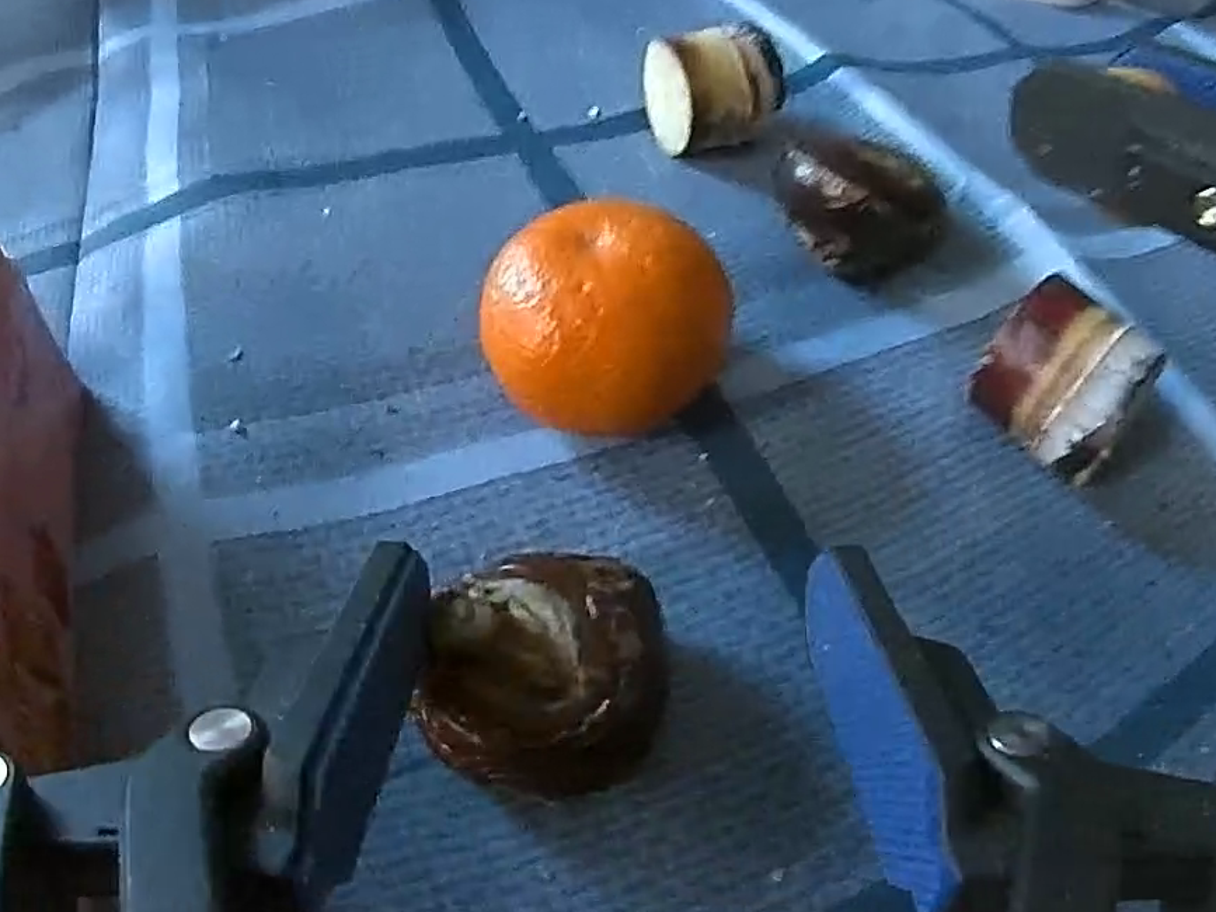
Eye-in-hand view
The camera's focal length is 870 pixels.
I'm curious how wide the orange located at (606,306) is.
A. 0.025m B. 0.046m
B
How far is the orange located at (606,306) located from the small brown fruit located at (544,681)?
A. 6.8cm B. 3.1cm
A
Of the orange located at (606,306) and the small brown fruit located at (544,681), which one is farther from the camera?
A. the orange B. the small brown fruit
A
